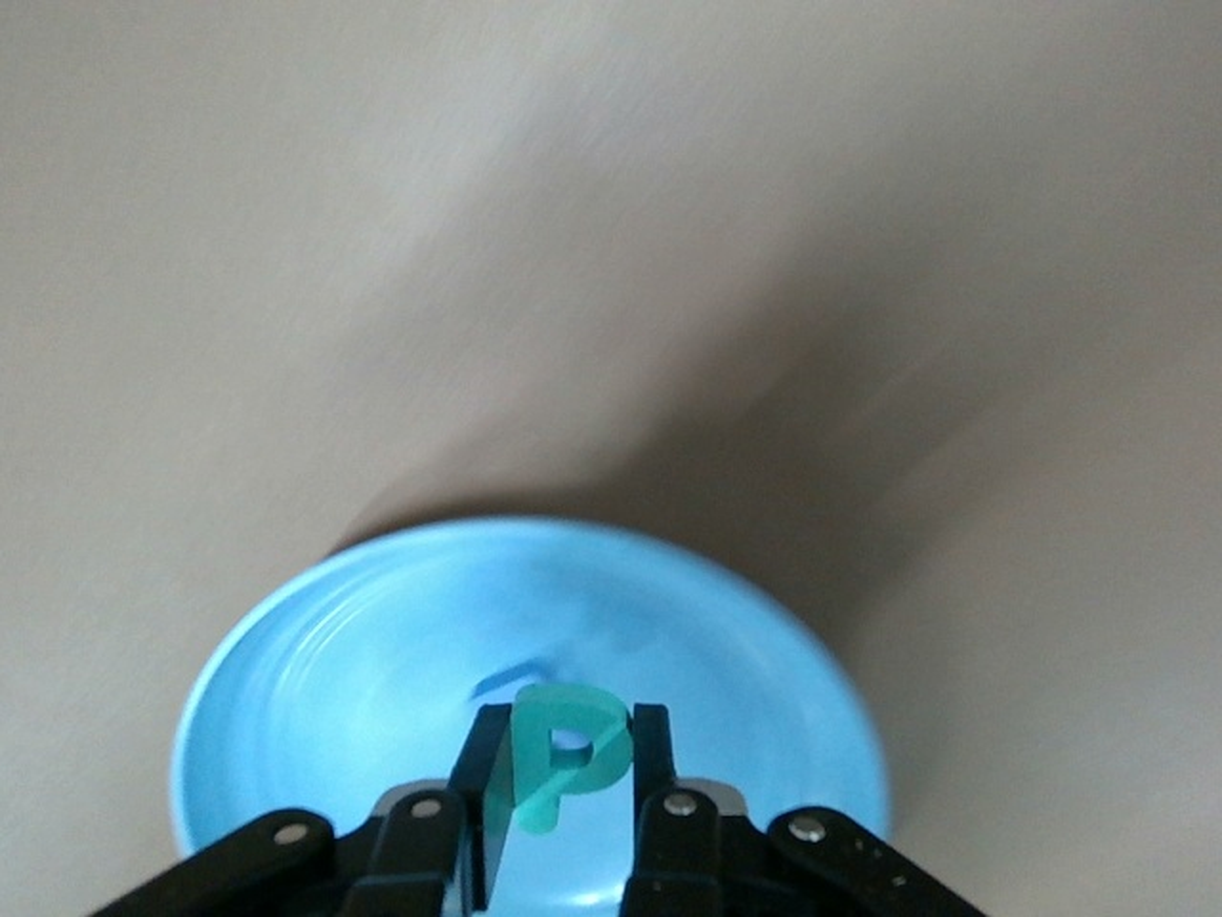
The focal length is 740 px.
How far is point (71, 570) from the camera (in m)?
0.207
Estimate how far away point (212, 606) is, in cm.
21.0
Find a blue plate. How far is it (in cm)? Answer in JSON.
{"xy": [346, 688], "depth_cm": 20.9}
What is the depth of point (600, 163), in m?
0.169
